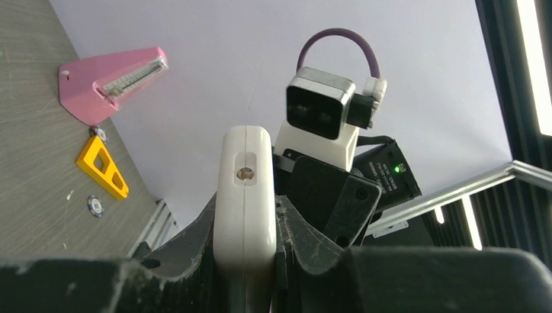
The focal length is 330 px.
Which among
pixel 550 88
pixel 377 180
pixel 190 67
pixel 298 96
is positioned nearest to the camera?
pixel 298 96

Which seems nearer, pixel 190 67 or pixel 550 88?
pixel 190 67

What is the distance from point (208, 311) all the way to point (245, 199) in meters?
0.031

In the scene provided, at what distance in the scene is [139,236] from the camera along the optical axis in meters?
0.677

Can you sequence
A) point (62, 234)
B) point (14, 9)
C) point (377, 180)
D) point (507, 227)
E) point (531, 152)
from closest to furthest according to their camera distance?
1. point (377, 180)
2. point (62, 234)
3. point (14, 9)
4. point (531, 152)
5. point (507, 227)

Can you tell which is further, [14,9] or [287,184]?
[14,9]

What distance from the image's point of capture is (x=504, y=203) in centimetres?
307.4

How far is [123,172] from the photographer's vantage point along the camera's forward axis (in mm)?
717

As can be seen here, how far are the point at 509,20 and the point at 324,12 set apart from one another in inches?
80.69

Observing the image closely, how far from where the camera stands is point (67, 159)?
53.7 centimetres

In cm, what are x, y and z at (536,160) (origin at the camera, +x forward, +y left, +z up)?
(244.2, -186.4, -3.0)

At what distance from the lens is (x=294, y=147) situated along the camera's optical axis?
0.248 meters

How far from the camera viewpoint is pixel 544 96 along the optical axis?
2.171 metres

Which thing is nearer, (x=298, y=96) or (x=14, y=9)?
(x=298, y=96)

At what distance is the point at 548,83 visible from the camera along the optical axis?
211.3 cm

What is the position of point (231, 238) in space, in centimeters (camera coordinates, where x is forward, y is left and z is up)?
(8.7, 1.2, -2.2)

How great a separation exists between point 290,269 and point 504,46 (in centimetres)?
282.5

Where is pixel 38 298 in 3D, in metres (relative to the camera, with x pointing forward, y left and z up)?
(0.029, 0.022, -0.013)

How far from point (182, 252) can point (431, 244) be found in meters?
1.167

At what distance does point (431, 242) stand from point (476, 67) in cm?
55.2

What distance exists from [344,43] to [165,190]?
23.27 inches

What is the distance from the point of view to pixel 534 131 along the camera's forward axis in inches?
93.08

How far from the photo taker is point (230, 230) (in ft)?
0.288
